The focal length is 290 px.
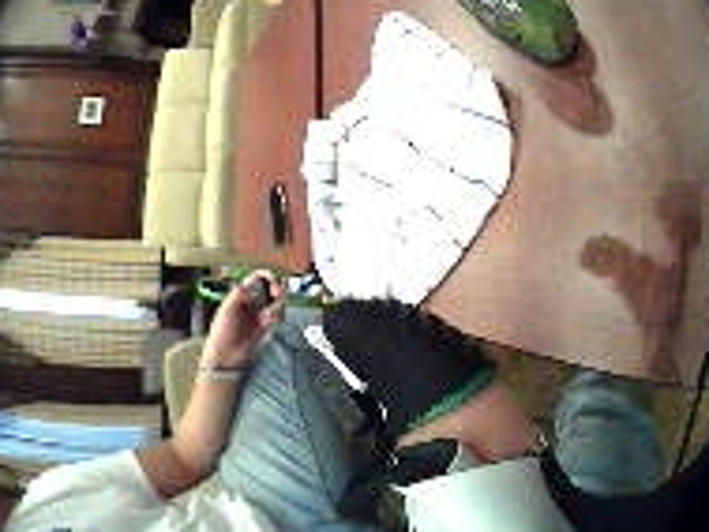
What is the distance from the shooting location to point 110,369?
2724mm

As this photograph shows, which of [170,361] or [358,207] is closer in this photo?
[358,207]

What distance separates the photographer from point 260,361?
1.617 ft

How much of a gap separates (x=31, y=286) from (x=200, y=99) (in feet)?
10.047

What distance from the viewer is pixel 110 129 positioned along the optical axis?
2.394m

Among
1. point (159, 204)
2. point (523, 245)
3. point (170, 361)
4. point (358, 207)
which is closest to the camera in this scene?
point (523, 245)

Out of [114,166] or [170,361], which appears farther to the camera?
[114,166]

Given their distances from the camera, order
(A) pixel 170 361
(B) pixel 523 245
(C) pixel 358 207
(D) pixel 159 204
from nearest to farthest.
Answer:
(B) pixel 523 245
(C) pixel 358 207
(A) pixel 170 361
(D) pixel 159 204

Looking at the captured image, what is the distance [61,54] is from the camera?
1.674 m

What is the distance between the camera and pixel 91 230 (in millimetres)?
2463

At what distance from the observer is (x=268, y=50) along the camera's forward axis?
69.8cm

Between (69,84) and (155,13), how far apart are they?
1561 millimetres

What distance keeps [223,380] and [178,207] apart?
5.534ft

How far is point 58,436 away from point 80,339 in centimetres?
128.2

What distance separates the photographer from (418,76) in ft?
0.916

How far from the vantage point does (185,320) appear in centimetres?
196.3

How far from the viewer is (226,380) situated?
0.440 m

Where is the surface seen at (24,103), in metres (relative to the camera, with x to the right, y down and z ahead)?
(-3.903, -1.867, 1.599)

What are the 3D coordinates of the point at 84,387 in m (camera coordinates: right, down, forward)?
(-3.216, 1.778, 2.542)

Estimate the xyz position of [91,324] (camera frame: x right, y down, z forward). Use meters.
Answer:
(-2.997, 0.858, 2.528)

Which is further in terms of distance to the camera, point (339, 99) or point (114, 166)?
point (114, 166)

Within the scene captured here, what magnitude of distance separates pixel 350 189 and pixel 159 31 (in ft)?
14.100

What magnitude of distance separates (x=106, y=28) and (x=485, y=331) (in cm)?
460.2
